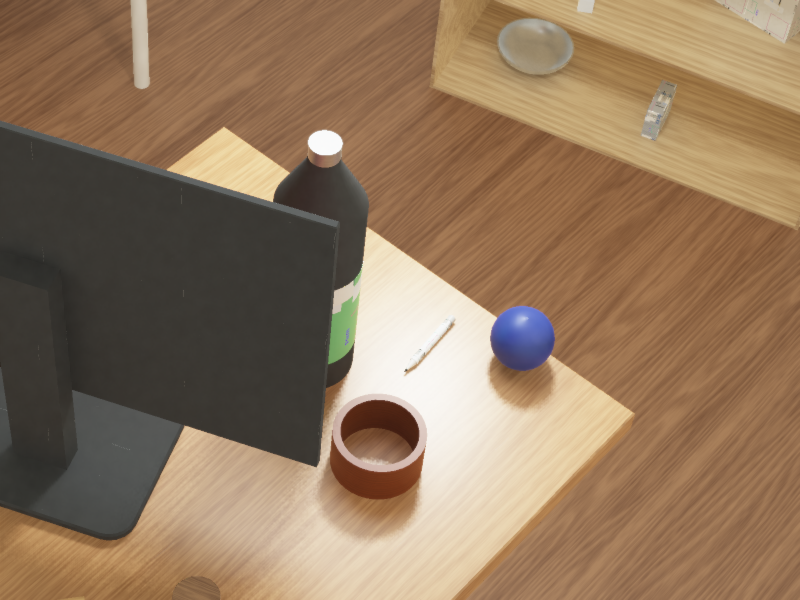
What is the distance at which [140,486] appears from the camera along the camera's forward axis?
67.81 inches

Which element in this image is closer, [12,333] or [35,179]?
[35,179]

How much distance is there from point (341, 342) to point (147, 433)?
0.680 feet

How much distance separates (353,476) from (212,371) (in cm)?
21.8

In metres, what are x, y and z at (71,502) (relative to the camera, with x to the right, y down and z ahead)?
(-0.308, 0.190, 1.705)

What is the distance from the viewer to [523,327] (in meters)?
1.812

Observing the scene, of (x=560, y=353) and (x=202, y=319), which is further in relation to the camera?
(x=560, y=353)

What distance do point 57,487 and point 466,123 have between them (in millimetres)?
1777

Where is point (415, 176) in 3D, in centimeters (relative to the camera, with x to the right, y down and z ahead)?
(2.8, -22.1, 326.5)

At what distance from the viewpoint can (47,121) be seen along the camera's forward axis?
128.95 inches

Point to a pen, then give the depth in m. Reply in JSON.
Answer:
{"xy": [431, 341], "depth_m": 1.862}

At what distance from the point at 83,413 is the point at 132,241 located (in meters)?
0.345

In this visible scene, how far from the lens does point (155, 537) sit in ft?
5.579

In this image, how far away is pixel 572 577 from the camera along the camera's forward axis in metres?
2.769

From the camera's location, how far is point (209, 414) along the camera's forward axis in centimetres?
162.9

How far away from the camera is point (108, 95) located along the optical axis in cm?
332.9

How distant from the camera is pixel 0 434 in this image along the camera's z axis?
1746 millimetres

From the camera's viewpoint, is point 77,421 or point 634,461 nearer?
point 77,421
